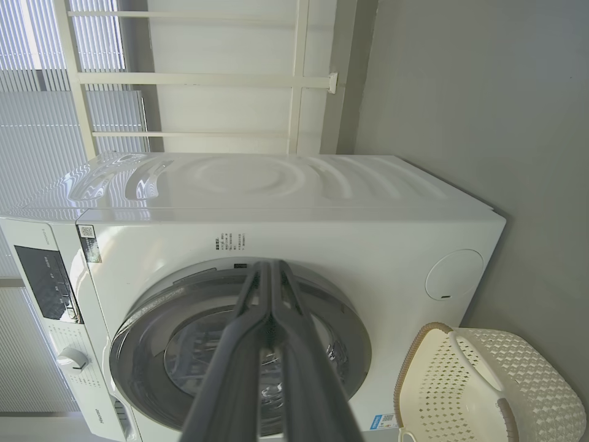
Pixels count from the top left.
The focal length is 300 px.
Give an estimate of the distance between the white railing at pixel (212, 79) and the spot at pixel (51, 126). (in millimeters) -> 650 mm
Give an estimate of the distance between the spot at pixel (186, 383) and the spot at pixel (332, 123). (in millimeters) -> 905 mm
Give an estimate of the distance between the spot at pixel (166, 15) and the spot at pixel (49, 138). (in millimeters) -> 640 mm
